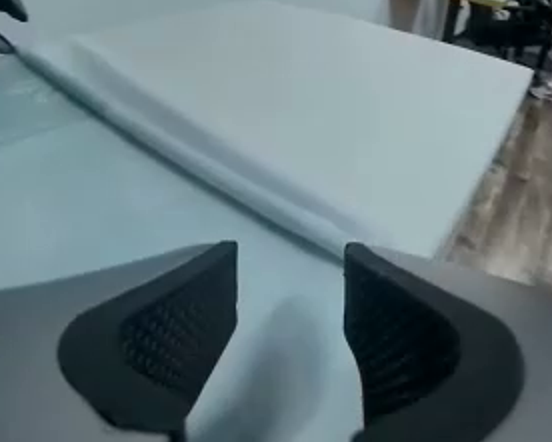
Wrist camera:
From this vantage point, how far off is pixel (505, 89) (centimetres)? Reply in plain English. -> Pixel (505, 89) has a depth from the camera of 27.0 centimetres.
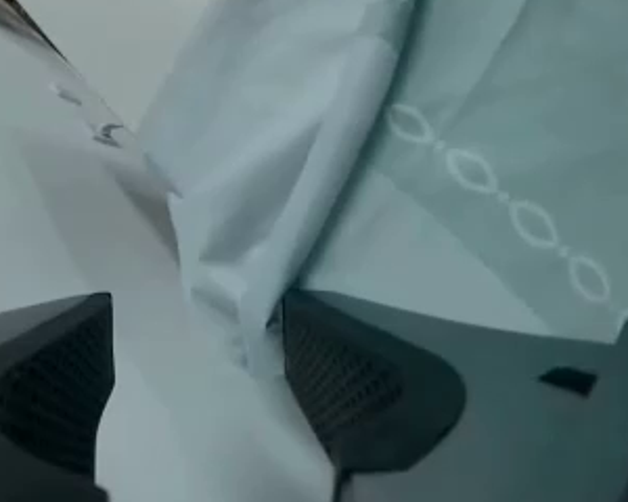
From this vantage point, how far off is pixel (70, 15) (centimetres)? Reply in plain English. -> Pixel (70, 15) has a depth from the camera of 17.1 centimetres.
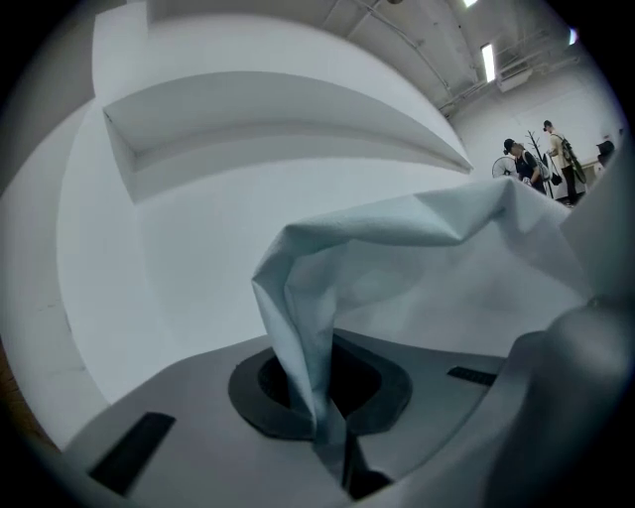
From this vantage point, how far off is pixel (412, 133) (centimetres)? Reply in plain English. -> Pixel (412, 133) has a depth from the camera of 61.2 centimetres.
